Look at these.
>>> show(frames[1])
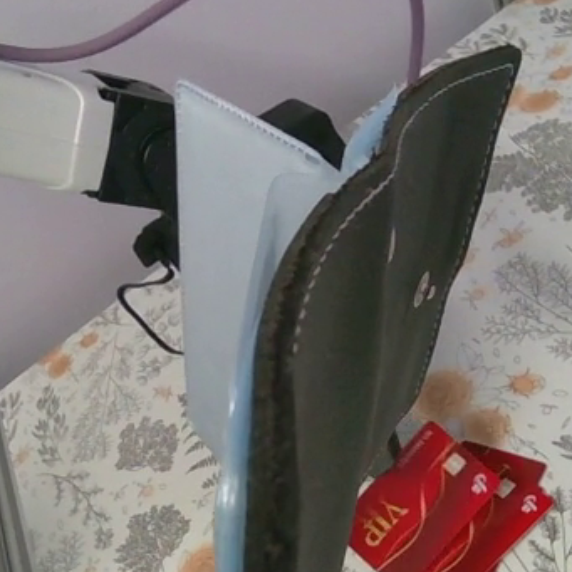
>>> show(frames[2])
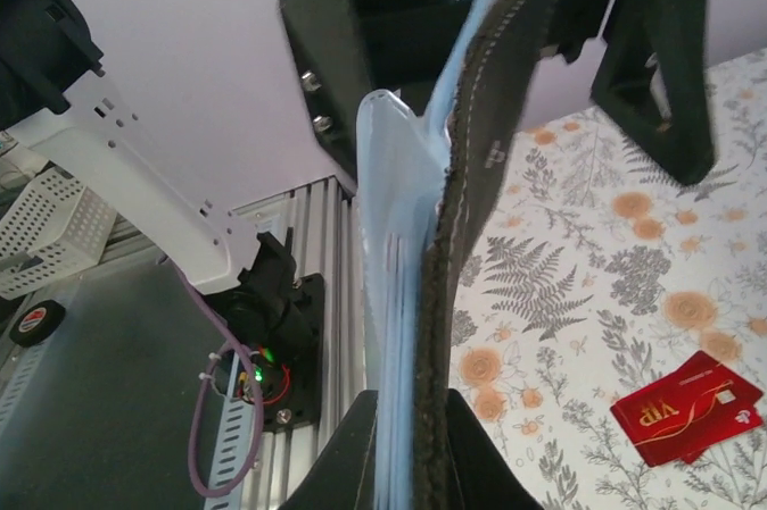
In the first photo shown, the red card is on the right.
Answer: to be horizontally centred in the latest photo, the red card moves left.
